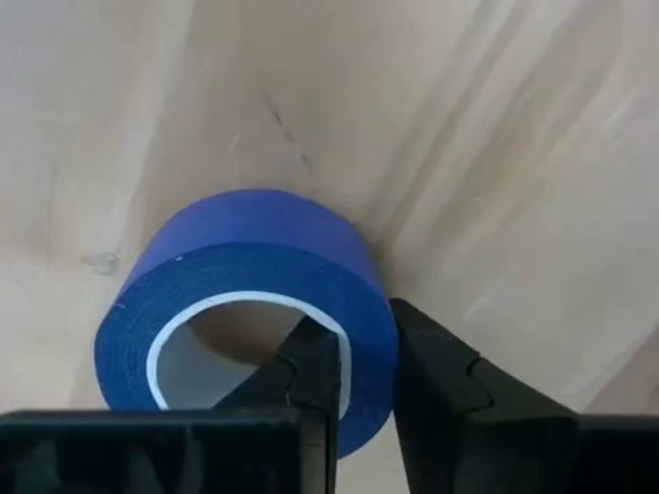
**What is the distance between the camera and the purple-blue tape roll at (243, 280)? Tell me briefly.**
I'd say 3.1 inches.

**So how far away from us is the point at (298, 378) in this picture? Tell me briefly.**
Roughly 2.6 inches.

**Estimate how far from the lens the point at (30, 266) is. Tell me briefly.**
That's 4.0 inches.

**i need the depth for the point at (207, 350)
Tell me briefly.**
The point at (207, 350) sits about 4.4 inches away.

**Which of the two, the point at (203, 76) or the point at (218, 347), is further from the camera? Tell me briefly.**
The point at (218, 347) lies farther out.

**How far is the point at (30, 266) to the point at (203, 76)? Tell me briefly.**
~2.5 inches

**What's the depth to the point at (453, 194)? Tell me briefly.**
The point at (453, 194) sits about 3.8 inches away.

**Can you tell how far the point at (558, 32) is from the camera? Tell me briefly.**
3.2 inches from the camera.

